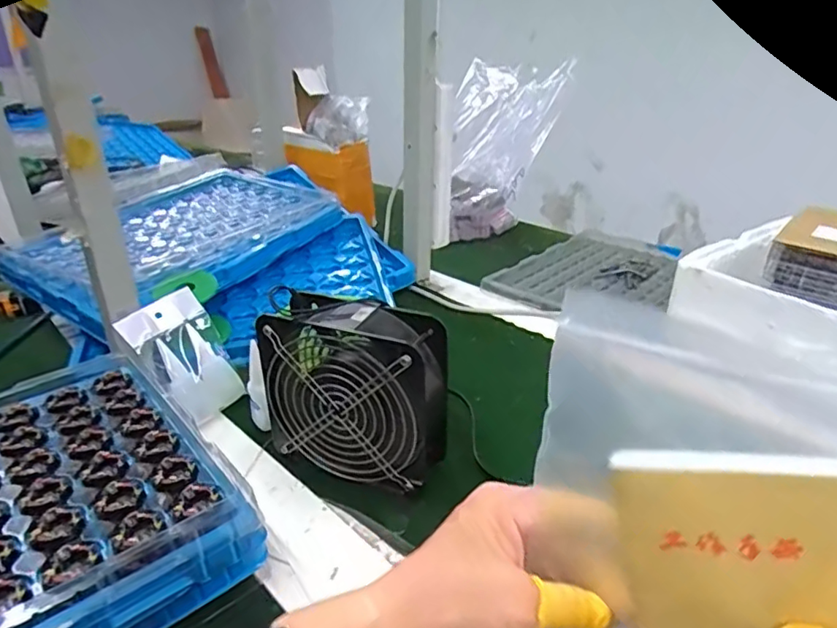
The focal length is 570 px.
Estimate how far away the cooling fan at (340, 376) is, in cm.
49.3
